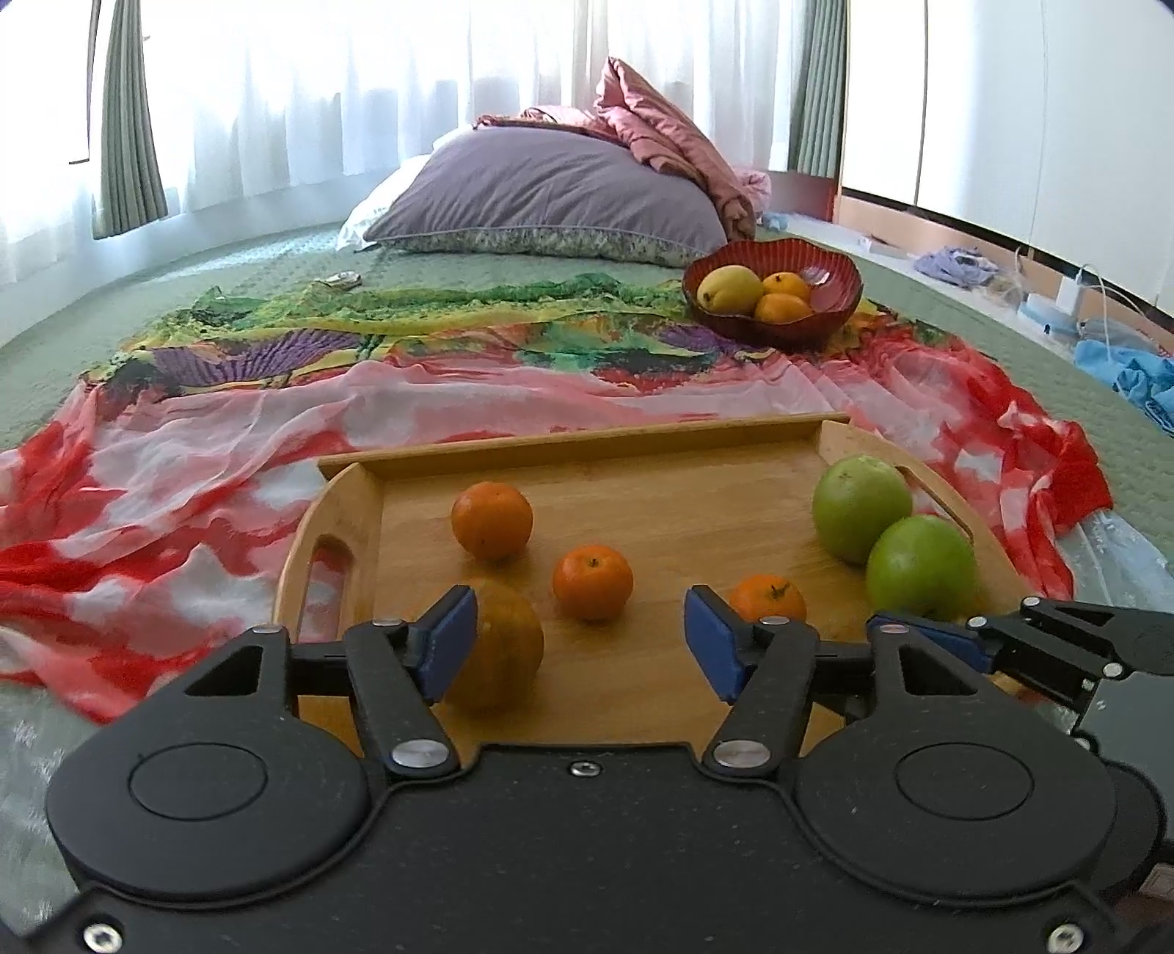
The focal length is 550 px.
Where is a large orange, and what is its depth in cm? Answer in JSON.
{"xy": [491, 518], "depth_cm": 26.0}
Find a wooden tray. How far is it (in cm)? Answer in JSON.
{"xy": [698, 501], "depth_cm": 32.2}
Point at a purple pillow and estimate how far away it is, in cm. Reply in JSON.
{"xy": [511, 190], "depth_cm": 89.6}
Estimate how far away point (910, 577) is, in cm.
21.1
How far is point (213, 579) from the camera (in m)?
0.24
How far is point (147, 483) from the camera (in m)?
0.31
